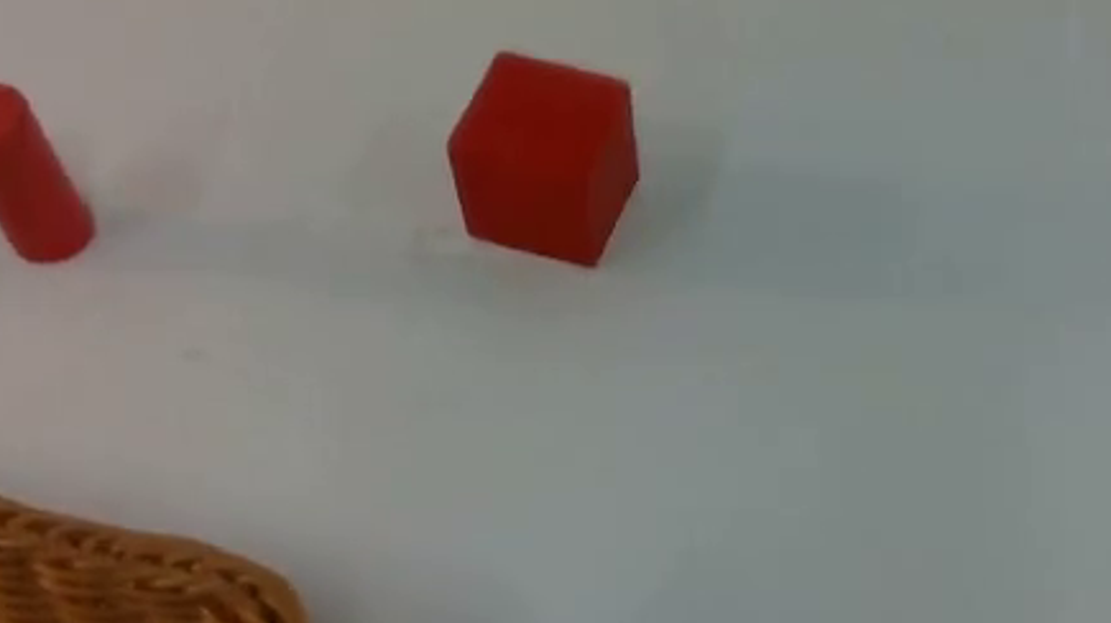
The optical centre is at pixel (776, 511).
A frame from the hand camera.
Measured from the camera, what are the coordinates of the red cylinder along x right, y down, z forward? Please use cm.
(-25.5, -11.6, 52.2)

